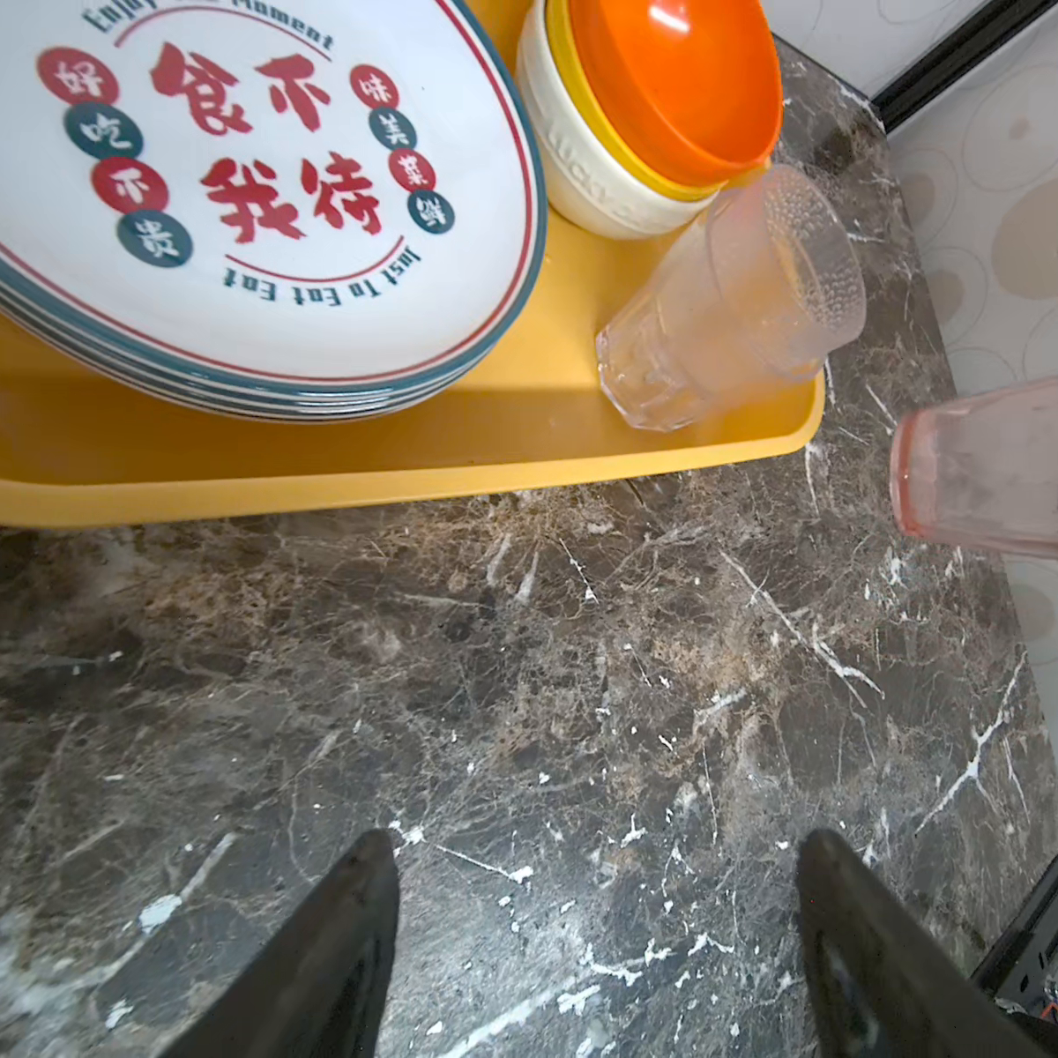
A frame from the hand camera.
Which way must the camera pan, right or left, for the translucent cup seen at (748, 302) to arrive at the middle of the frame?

right

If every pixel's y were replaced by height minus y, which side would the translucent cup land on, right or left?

right

